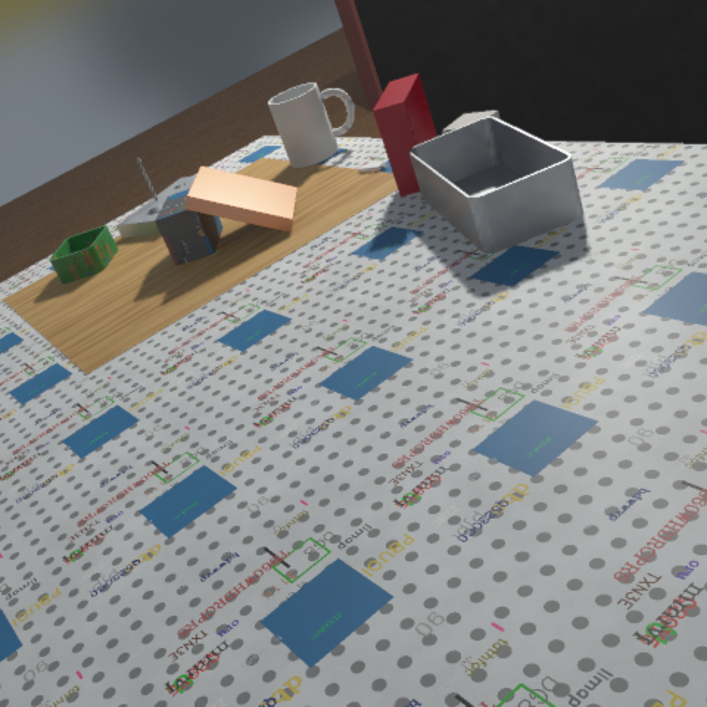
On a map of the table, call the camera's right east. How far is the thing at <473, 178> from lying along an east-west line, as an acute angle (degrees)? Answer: approx. 76°
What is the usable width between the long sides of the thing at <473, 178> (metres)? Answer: approx. 0.088 m
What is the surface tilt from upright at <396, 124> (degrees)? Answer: approx. 0°
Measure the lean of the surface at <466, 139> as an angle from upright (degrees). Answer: approx. 0°
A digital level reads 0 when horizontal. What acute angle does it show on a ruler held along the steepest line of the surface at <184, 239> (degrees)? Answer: approx. 90°
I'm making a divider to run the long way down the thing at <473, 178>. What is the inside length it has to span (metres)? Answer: approx. 0.191 m
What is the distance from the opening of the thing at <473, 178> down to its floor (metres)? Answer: approx. 0.051 m
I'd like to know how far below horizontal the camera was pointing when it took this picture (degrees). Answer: approx. 28°
